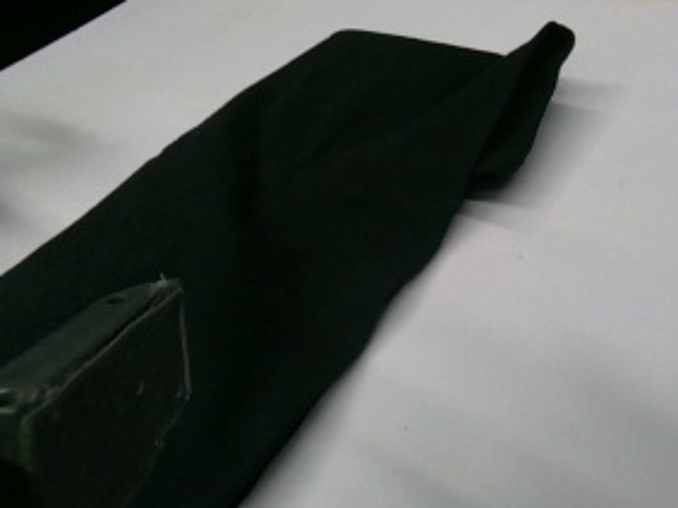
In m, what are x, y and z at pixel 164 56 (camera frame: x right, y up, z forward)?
(-0.157, 0.179, 0.487)

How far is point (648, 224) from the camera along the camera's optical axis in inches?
7.87

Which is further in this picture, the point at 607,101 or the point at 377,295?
the point at 607,101

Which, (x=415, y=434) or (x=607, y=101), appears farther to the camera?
(x=607, y=101)

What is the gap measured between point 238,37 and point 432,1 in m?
0.173

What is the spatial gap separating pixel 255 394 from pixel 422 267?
3.33 inches

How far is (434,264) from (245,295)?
3.30 inches

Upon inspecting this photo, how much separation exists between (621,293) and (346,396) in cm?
10.8

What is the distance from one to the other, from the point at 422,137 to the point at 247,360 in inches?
5.65

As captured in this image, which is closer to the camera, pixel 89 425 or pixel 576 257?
pixel 89 425

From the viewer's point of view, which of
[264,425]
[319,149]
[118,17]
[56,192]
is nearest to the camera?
[264,425]

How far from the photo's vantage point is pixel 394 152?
0.905 feet

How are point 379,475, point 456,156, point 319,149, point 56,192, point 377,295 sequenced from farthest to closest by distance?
1. point 56,192
2. point 319,149
3. point 456,156
4. point 377,295
5. point 379,475

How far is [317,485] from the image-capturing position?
0.169m

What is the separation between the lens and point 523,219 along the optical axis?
0.223m

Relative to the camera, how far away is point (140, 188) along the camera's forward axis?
32.2 centimetres

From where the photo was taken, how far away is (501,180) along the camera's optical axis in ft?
0.798

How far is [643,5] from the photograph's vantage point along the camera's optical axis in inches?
12.64

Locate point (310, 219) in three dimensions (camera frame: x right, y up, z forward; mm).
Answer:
(-13, 17, 260)

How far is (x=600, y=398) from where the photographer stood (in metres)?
0.159

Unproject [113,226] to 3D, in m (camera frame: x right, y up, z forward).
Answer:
(-0.123, 0.015, 0.299)

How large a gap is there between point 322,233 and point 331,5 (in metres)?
0.300

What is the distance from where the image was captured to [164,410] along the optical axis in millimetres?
83
